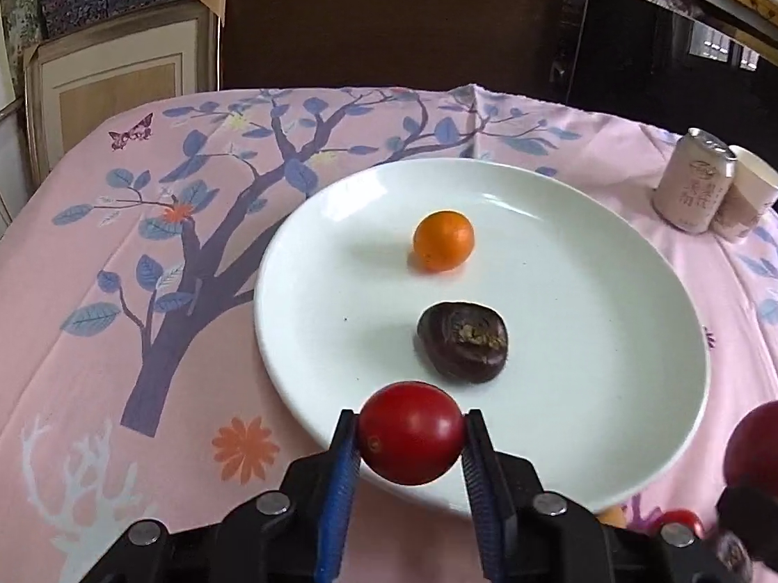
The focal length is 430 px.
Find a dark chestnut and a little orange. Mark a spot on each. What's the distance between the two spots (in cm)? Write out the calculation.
Dark chestnut: at (463, 342), depth ≈ 20.2 cm
Little orange: at (444, 240), depth ≈ 24.6 cm
Difference across the image ≈ 5.7 cm
Depth difference = 24.6 - 20.2 = 4.4 cm
Total distance = √(difference across the image² + depth difference²) = √(5.7² + 4.4²) = 7.2 cm
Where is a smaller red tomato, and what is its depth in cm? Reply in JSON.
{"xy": [410, 433], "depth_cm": 10.4}
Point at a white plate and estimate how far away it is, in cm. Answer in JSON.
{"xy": [590, 417], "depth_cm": 20.6}
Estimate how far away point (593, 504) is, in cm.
14.4
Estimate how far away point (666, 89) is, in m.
0.841
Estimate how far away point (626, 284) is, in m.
0.263
